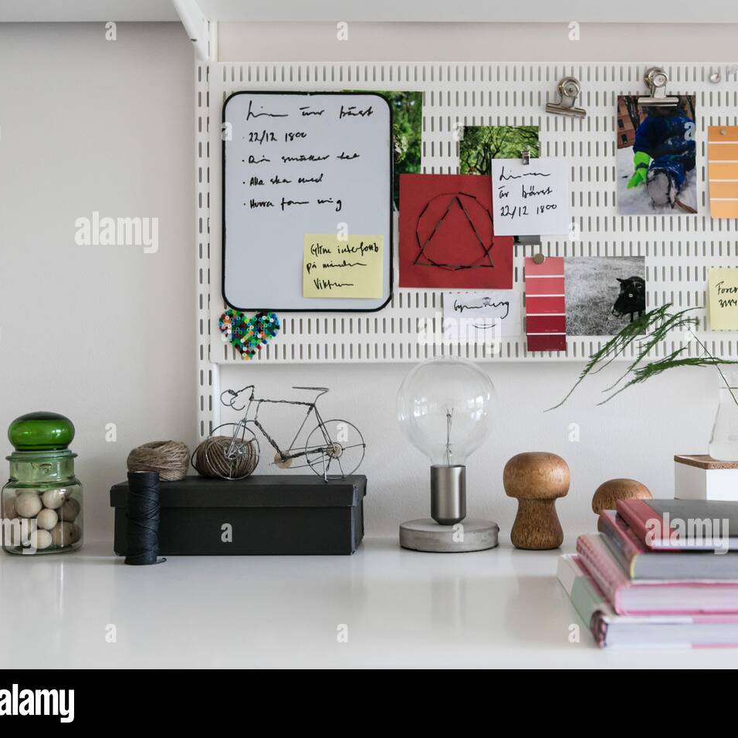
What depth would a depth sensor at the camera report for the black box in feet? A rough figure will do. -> 4 ft
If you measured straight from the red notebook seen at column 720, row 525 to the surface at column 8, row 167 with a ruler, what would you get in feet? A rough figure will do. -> 3 ft
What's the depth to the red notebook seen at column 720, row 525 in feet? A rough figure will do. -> 3 ft
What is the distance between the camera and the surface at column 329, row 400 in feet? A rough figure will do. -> 4 ft
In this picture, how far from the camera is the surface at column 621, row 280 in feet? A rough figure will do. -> 4 ft
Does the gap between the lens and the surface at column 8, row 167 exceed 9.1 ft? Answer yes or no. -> no
